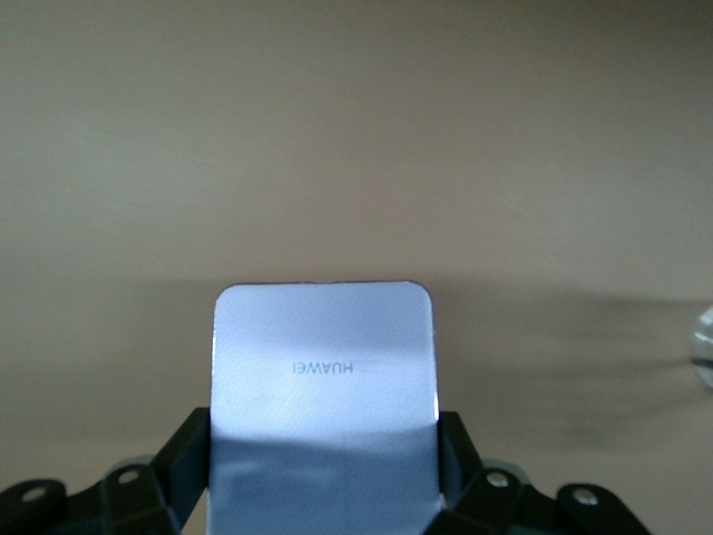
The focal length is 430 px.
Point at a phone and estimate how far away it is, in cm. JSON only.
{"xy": [325, 395], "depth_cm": 14.2}
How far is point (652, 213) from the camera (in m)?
0.27
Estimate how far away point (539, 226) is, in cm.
26.2
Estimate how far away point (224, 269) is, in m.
0.24
